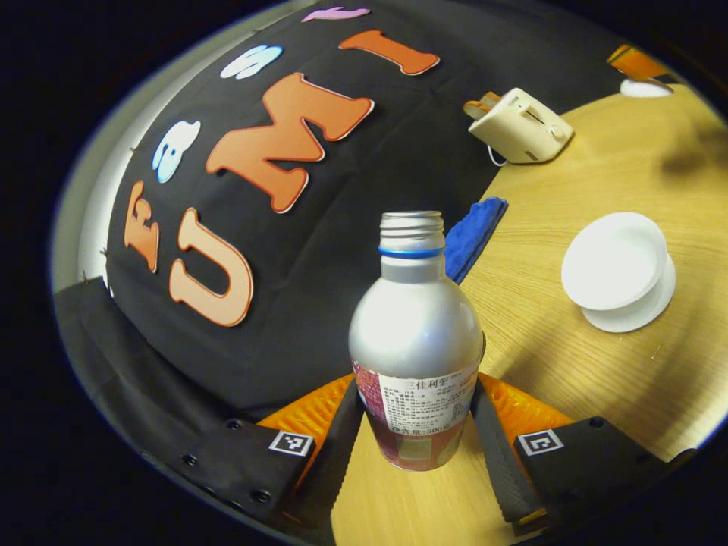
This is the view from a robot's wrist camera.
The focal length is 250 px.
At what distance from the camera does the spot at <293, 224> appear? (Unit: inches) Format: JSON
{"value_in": 20.1}

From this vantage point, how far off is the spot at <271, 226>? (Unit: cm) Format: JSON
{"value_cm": 51.0}

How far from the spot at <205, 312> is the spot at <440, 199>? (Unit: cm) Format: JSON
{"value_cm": 71.2}

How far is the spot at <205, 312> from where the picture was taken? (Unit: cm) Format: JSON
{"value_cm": 58.3}

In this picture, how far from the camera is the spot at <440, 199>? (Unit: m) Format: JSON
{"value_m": 0.516}

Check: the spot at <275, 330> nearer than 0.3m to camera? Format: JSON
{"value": false}

